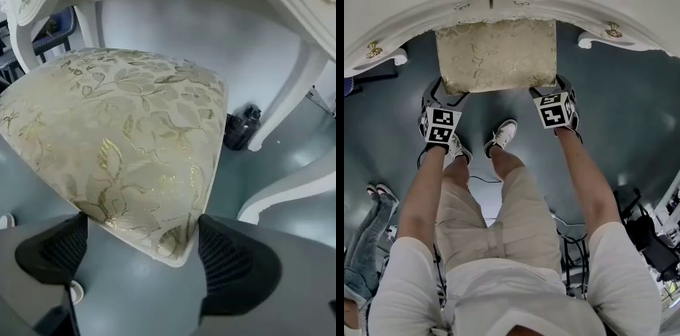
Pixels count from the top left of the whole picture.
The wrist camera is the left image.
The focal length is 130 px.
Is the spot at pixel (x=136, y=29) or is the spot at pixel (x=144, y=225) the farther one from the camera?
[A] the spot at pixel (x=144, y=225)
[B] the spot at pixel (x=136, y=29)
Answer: B
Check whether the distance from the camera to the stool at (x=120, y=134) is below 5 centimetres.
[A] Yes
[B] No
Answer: B
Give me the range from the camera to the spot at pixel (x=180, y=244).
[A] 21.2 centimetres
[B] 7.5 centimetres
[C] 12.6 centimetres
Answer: B
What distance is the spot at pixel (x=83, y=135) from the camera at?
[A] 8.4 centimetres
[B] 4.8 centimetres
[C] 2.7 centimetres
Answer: A
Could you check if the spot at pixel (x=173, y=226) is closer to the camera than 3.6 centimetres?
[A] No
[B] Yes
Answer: A
